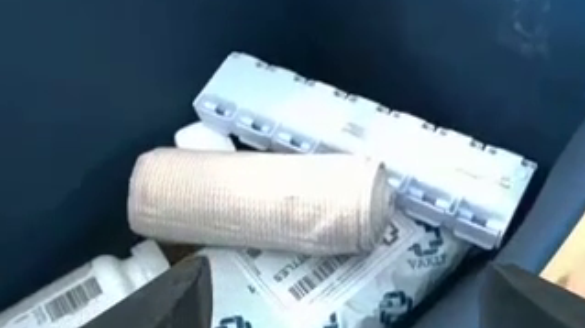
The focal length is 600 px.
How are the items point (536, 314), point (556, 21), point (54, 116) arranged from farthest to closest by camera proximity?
point (54, 116)
point (556, 21)
point (536, 314)

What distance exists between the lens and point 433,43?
1.228ft

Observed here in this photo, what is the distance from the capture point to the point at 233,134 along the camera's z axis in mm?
423

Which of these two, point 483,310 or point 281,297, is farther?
point 281,297

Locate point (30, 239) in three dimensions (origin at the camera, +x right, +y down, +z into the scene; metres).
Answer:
(-0.182, 0.052, 0.409)

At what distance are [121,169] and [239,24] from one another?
13.5 centimetres

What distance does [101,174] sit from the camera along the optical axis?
423 mm

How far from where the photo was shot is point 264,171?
0.348m

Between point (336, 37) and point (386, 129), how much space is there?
0.110 meters

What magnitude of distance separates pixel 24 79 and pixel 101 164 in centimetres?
8.4

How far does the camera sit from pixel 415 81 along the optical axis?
16.12 inches

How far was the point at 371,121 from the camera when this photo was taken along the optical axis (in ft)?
1.263

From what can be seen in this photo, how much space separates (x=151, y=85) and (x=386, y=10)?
168 mm

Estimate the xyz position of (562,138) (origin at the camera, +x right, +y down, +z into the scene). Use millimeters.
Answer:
(151, -14, 333)

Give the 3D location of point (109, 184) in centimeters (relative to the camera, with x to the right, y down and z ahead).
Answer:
(-13.3, 1.5, 43.0)

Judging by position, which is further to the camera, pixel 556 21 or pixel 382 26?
pixel 382 26

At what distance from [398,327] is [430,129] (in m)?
0.125

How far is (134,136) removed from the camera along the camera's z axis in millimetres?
425

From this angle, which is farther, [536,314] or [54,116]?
[54,116]

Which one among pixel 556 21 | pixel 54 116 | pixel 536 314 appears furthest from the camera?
pixel 54 116

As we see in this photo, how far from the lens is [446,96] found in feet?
1.286

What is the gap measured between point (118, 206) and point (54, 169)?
6.3cm

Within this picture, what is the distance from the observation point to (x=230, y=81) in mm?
427
